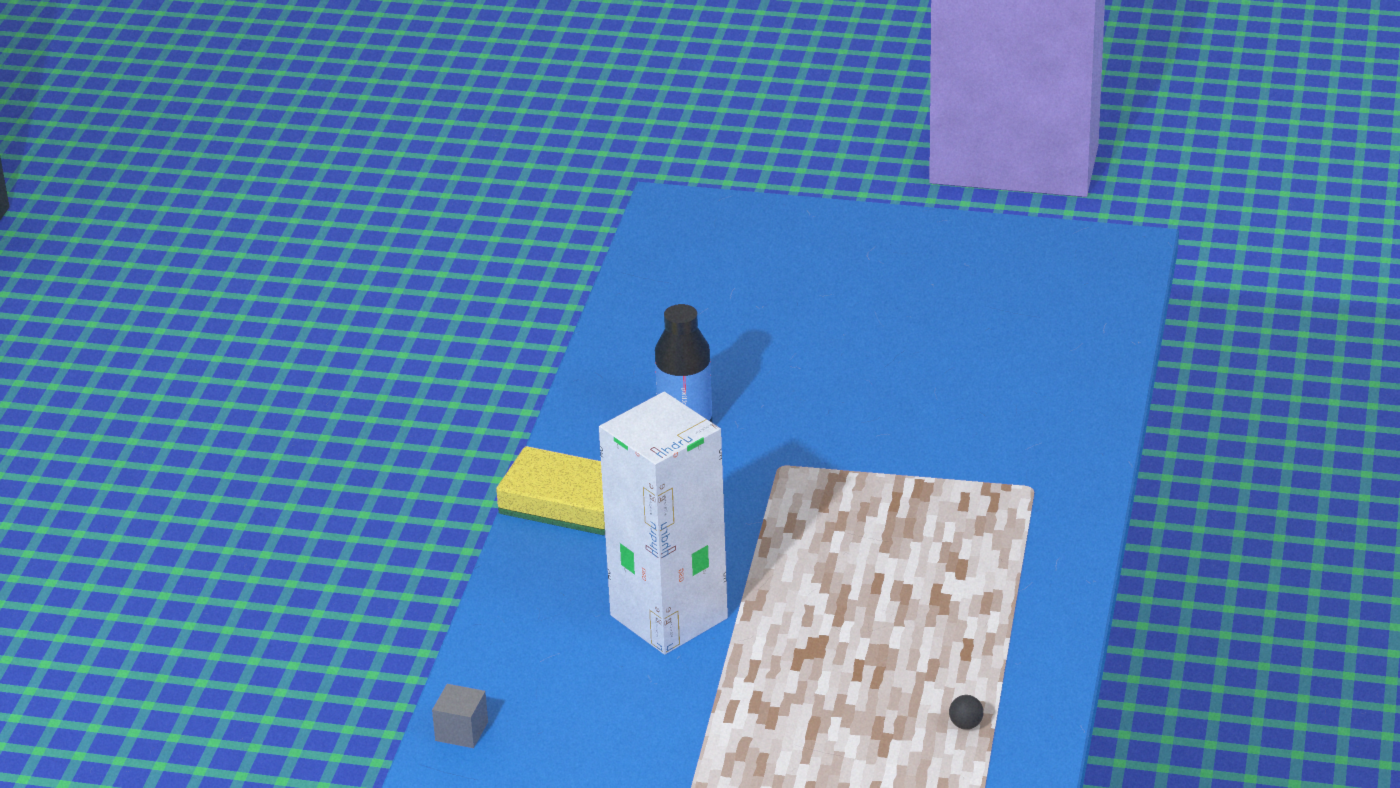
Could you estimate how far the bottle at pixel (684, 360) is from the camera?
About 3.00m.
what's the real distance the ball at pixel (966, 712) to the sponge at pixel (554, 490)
About 0.46m.
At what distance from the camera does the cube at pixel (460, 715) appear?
About 2.71m.
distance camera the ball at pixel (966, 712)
About 2.71m.
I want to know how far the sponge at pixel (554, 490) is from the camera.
About 2.95m.
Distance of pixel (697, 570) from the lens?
About 2.79m.
